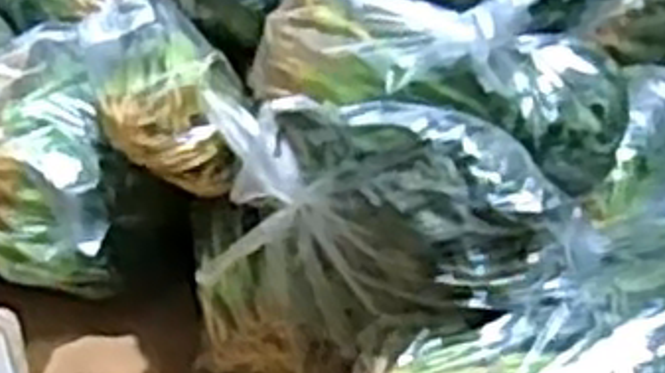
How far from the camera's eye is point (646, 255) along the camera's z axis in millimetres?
1263

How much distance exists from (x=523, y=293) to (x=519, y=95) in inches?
6.89

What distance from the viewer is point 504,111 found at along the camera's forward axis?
1195mm

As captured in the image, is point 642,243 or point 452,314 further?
point 642,243

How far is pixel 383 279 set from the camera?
1.173m

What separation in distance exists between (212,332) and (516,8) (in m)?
0.429

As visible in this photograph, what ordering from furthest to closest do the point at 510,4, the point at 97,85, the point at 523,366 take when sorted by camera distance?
1. the point at 97,85
2. the point at 510,4
3. the point at 523,366

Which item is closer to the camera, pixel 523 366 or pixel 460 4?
pixel 523 366

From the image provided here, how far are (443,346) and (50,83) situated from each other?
522 mm

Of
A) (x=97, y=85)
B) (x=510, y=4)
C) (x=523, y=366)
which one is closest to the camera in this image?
(x=523, y=366)

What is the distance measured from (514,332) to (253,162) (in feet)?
0.938

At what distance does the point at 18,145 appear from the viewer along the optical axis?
4.368 ft

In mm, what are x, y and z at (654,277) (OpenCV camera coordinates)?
(287, 81, 1216)

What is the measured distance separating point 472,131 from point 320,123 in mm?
130

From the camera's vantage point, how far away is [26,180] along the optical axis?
1.335 metres

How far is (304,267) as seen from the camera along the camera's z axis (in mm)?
1236

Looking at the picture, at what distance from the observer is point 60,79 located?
1402 millimetres

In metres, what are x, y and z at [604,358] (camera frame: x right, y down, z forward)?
(0.225, 0.142, 1.119)

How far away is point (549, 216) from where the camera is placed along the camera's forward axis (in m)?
1.131

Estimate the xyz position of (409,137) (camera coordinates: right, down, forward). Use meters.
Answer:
(0.065, -0.041, 1.146)

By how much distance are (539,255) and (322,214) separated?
193 millimetres

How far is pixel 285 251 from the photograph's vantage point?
1.251 m
